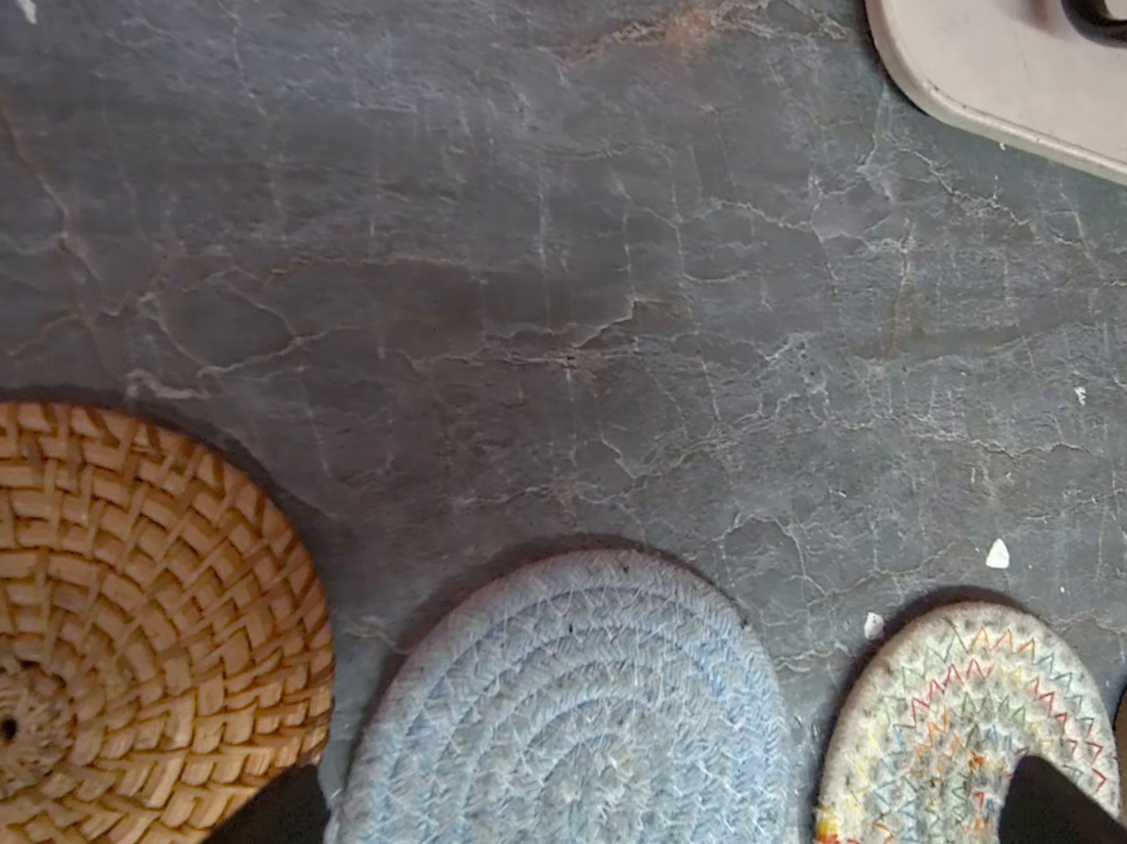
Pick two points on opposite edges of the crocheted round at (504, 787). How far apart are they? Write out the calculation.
Physical span ≈ 10.1 cm
Opposite edges: (347, 790), (783, 783)
Span in the image = √((783 − 347)² + (790 − 783)²) = 436 px
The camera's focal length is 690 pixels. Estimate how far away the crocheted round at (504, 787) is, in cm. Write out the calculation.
Depth = focal length × physical span / span in the image = 690 × 10.1 / 436 = 16.0 cm
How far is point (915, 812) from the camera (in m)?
0.187
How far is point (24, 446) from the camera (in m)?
0.127
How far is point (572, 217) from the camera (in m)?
0.172
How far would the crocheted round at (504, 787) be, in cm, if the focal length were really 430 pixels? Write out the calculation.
Depth = focal length × physical span / span in the image = 430 × 10.1 / 436 = 10.0 cm
